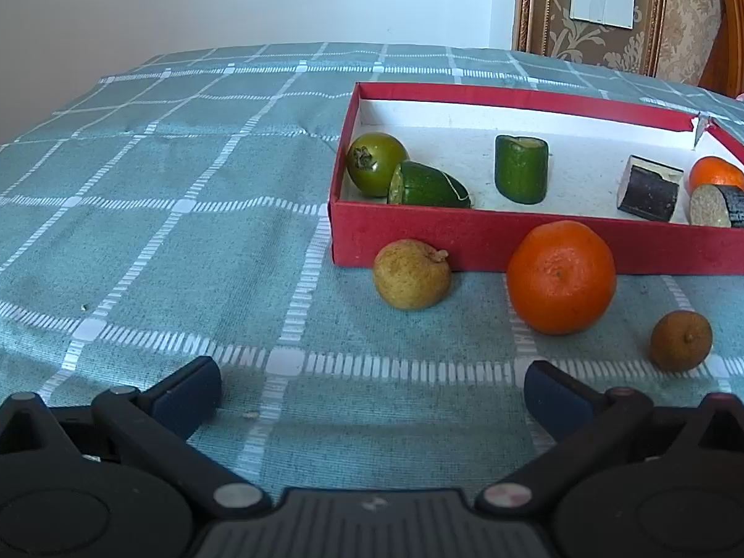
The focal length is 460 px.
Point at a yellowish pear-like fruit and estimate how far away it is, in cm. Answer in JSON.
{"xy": [412, 273], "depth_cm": 17.2}
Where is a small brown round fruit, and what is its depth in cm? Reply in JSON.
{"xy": [681, 341], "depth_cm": 14.3}
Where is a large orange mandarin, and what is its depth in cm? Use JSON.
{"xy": [560, 276], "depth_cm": 15.6}
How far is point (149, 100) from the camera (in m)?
0.42
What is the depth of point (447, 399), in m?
0.15
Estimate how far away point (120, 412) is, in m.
0.08
